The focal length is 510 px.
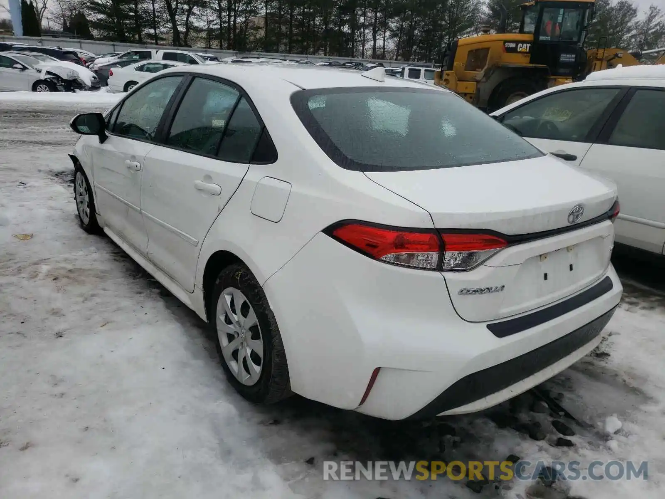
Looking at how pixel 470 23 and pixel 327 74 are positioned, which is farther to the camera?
pixel 470 23

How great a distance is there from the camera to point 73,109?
45.5 ft

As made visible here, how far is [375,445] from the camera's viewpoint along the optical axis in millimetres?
2318

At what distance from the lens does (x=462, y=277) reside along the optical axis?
1812 mm

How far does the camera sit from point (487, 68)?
1267 cm

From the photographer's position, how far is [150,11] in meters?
41.3

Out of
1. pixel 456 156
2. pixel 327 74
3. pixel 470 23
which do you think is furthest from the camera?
pixel 470 23

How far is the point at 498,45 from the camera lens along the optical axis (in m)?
13.1

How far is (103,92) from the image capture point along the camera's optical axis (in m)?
18.9

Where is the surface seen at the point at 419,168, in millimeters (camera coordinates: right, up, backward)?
(365, 337, -2113)

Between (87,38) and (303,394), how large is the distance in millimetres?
52464

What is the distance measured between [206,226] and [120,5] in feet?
147

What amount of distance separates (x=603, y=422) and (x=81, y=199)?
14.6 ft

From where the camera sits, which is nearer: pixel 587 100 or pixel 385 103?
pixel 385 103

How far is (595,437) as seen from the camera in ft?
7.87

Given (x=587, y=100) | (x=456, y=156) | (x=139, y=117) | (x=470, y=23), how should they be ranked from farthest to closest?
(x=470, y=23)
(x=587, y=100)
(x=139, y=117)
(x=456, y=156)

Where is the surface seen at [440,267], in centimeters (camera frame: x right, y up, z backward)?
(39, -6, -180)

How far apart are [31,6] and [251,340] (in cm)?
5336

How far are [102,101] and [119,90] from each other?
4.21 metres

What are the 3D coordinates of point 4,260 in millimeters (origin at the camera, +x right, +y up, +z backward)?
(-2589, -90, -4000)

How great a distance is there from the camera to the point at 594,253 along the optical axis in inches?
91.0

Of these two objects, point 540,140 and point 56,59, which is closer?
point 540,140

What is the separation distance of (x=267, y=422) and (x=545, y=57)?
13204 millimetres
